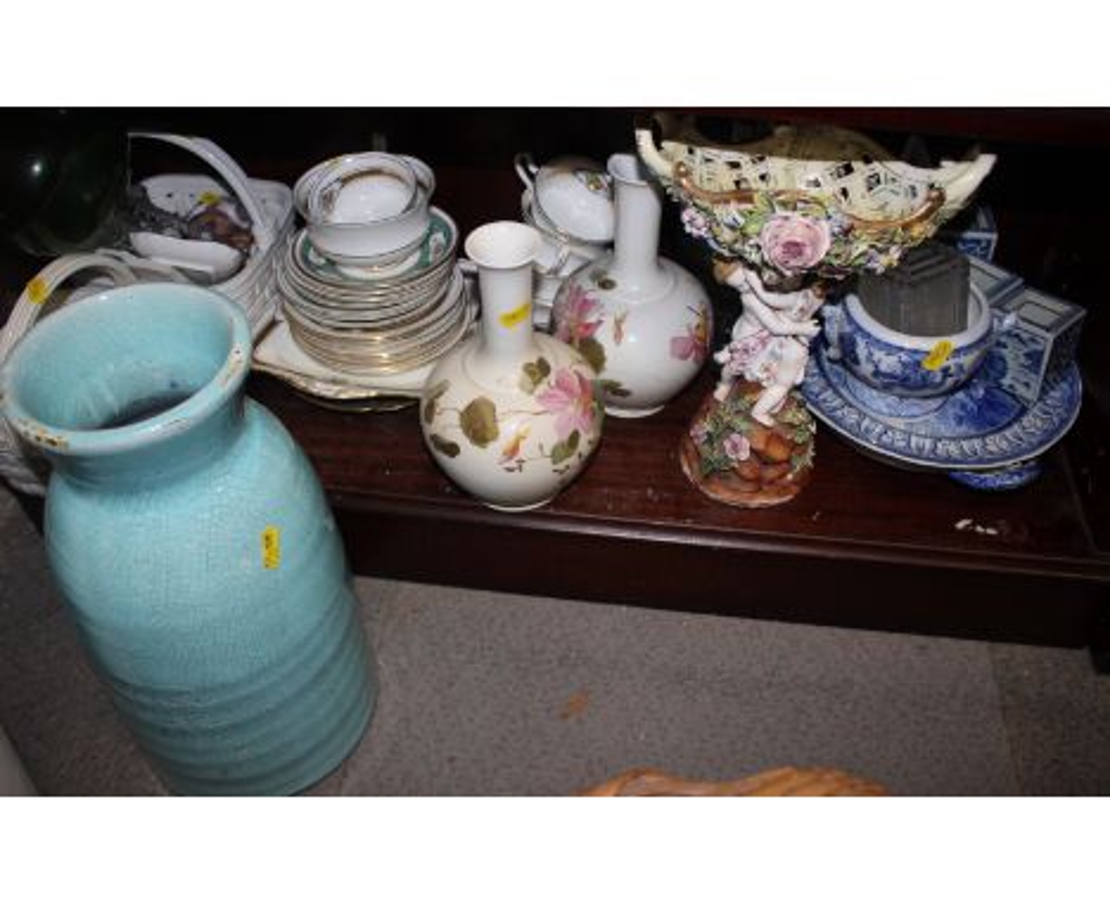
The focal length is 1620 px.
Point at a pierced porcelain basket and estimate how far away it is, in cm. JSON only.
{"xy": [807, 193], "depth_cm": 116.2}
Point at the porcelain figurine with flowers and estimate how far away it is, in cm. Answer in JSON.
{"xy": [788, 278], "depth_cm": 121.7}
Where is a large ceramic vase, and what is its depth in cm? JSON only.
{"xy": [511, 390], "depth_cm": 126.4}
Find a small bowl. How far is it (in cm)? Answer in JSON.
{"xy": [907, 349], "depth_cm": 130.0}
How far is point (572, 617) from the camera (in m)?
1.459
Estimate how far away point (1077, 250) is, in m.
1.420
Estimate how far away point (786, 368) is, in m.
1.279
